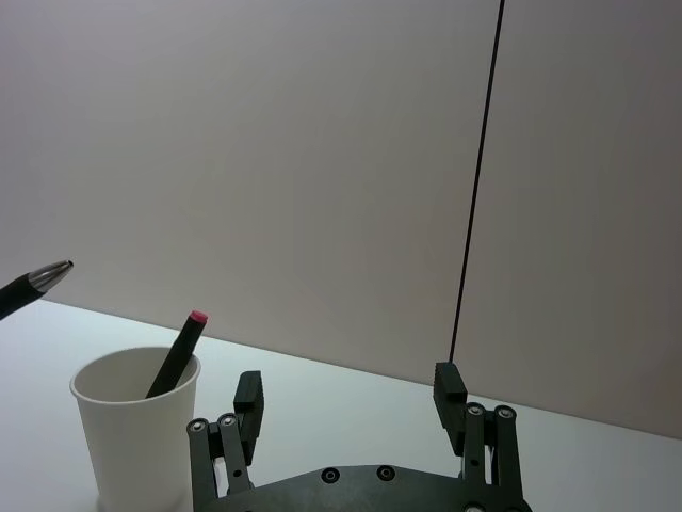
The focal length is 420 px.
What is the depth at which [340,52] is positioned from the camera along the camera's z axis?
0.501 m

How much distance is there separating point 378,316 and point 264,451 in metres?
0.224

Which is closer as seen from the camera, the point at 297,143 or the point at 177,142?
the point at 297,143

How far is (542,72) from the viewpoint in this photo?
435mm

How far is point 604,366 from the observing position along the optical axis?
0.477m

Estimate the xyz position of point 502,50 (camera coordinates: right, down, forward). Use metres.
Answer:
(0.175, -0.220, 0.445)

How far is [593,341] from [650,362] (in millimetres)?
60

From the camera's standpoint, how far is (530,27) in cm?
43.2

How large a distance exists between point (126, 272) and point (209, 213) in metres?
0.193

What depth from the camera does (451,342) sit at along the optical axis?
53.3 cm

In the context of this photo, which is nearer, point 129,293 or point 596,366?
point 596,366

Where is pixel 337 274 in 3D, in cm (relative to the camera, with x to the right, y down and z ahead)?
(-0.1, 2.5, 56.5)

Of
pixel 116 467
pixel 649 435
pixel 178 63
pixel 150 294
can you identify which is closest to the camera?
pixel 116 467

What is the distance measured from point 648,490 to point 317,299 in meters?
0.408

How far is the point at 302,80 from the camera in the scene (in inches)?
20.59

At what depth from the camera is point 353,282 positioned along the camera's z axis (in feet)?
1.836

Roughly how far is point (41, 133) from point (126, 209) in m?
0.193

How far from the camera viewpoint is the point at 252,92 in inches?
21.52

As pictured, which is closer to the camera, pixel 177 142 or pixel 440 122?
pixel 440 122

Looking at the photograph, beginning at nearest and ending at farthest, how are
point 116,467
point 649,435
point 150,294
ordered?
1. point 116,467
2. point 649,435
3. point 150,294

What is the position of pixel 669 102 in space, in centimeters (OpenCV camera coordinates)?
(32.1, -14.8, 40.3)

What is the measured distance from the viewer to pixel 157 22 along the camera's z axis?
0.564 m

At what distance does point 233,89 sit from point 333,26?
6.01 inches
